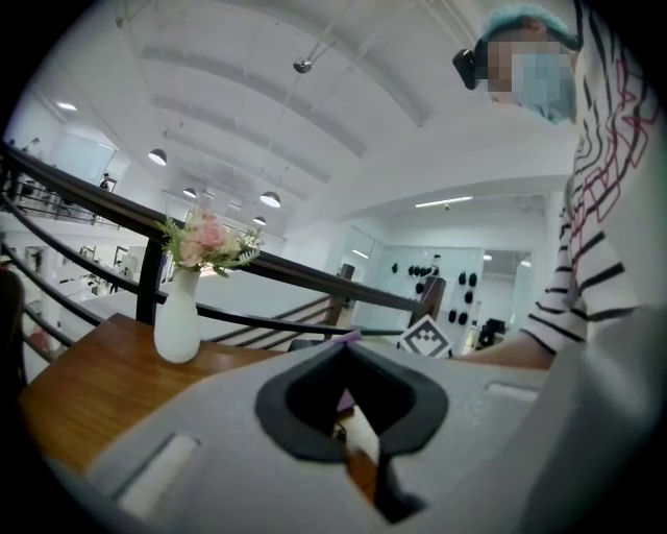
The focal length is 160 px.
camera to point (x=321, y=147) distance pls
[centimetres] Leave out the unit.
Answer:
324.7
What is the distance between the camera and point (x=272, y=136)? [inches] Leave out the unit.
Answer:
119.5
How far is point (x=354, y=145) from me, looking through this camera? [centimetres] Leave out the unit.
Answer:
307.2
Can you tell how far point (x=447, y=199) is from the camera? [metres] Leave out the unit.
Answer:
1.581
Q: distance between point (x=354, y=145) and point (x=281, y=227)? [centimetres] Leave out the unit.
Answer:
392.8
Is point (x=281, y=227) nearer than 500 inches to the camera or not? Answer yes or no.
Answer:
yes
